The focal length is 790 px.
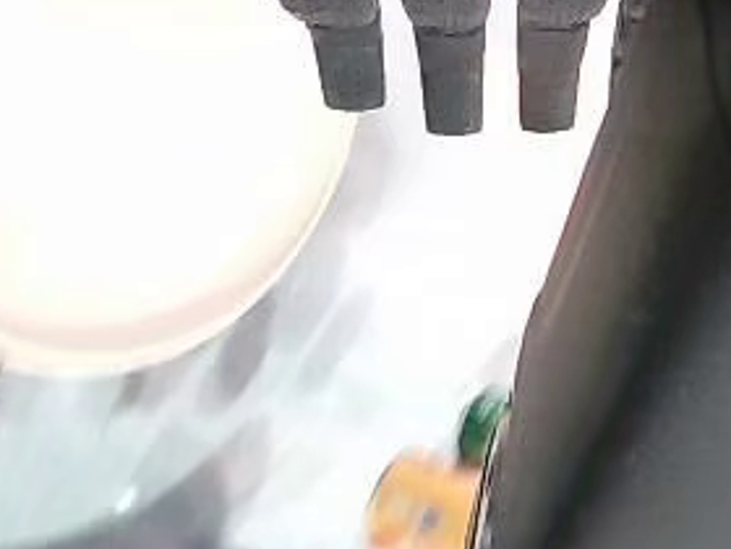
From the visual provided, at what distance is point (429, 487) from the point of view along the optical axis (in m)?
0.472

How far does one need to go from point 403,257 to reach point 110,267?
21.8 centimetres

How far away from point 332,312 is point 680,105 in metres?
0.394

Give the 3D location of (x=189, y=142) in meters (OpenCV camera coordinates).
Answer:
(-0.064, -0.049, 0.305)

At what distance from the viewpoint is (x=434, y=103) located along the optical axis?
0.177 metres

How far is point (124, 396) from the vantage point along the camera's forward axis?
34.9 cm

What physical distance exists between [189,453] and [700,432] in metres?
0.356

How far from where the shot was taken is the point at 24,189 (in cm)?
25.5

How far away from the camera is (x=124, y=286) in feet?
0.963

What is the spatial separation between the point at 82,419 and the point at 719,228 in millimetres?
317

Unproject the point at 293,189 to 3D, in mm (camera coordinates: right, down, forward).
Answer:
(-29, -36, 341)

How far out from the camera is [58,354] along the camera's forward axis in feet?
0.902

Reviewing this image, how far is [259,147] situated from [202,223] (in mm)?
41

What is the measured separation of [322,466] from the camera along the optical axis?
18.92 inches

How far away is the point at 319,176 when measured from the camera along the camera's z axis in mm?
344

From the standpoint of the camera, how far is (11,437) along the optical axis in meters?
0.310

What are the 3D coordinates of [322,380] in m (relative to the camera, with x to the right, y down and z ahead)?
(-0.022, 0.057, 0.456)

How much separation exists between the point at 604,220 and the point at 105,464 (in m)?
0.327
